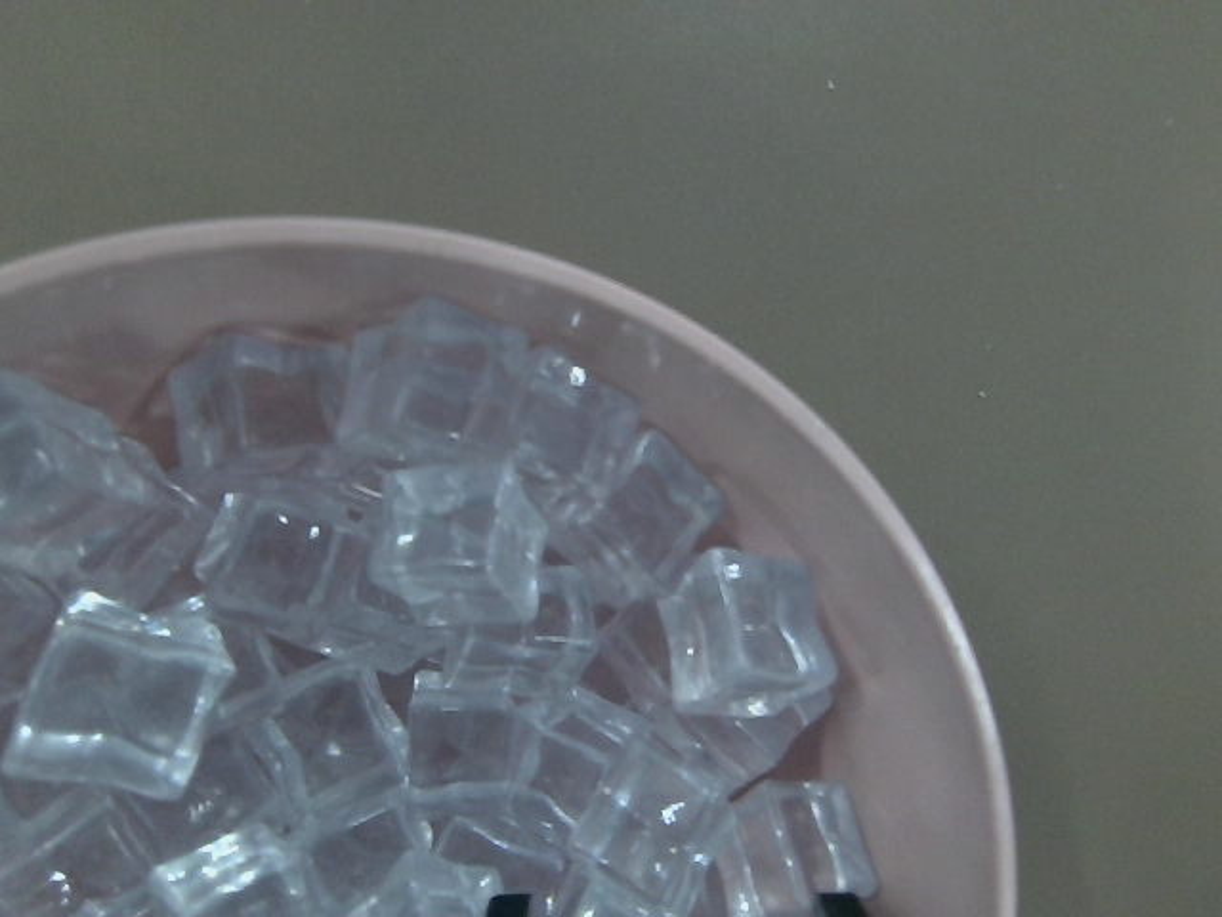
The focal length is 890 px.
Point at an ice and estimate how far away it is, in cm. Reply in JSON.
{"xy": [125, 682], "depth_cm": 13.4}
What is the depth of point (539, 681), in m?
0.163
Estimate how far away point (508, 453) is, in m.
0.147
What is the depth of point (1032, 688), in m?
0.253
